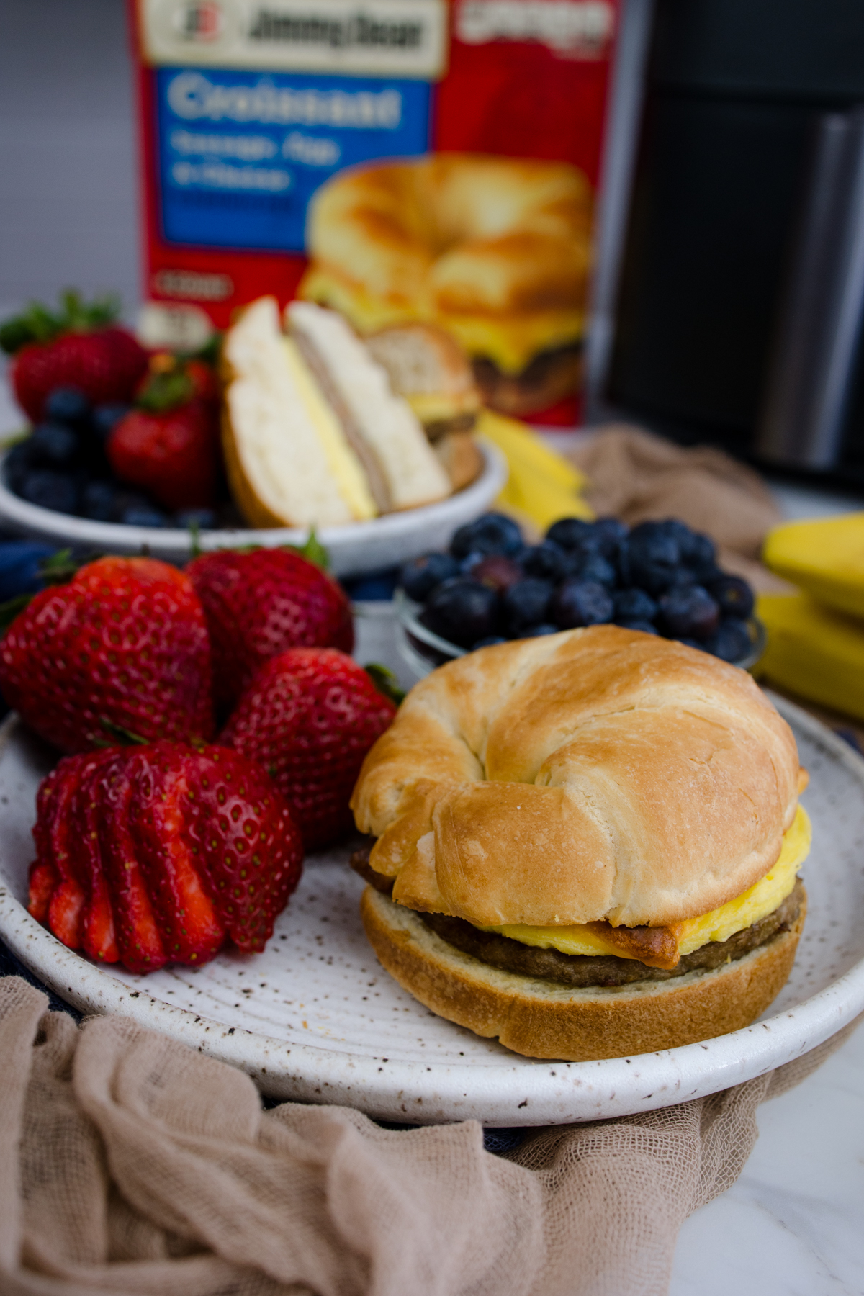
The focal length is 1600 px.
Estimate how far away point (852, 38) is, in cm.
63.9
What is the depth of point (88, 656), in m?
0.385
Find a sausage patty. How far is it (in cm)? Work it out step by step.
Pixel: (588, 962)
Endpoints: (351, 865), (786, 931)
Span in pixels = sqrt((786 - 351)**2 + (931 - 865)**2) = 440 px
True span ~ 9.3 cm
Distance = focal length * true span / span in pixels = 1600 * 9.3 / 440 = 33.8 cm
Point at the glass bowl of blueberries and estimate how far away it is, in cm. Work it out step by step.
Pixel: (573, 589)
Endpoints: (397, 591), (749, 589)
Span in pixels = sqrt((749 - 397)**2 + (591 - 589)**2) = 352 px
True span ~ 9.9 cm
Distance = focal length * true span / span in pixels = 1600 * 9.9 / 352 = 45.0 cm
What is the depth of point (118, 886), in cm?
34.3
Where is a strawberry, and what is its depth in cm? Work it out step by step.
Pixel: (160, 855)
Endpoints: (37, 858), (301, 850)
Span in pixels = sqrt((301 - 37)**2 + (858 - 850)**2) = 264 px
True span ~ 5.7 cm
Distance = focal length * true span / span in pixels = 1600 * 5.7 / 264 = 34.5 cm
